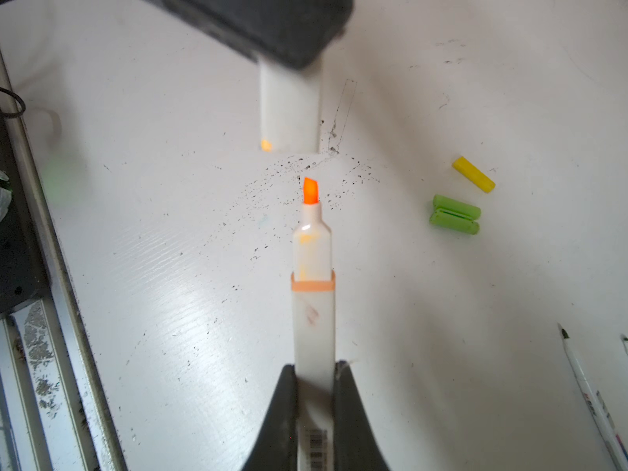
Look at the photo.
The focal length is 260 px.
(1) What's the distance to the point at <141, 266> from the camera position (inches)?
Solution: 9 in.
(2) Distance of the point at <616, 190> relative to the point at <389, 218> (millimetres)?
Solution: That's roughly 231 mm.
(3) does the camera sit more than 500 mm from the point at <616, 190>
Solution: No.
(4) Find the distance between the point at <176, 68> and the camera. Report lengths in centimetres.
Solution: I'd say 28 cm.
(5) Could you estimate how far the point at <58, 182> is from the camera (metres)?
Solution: The depth is 0.25 m.
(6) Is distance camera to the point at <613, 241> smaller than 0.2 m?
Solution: No.
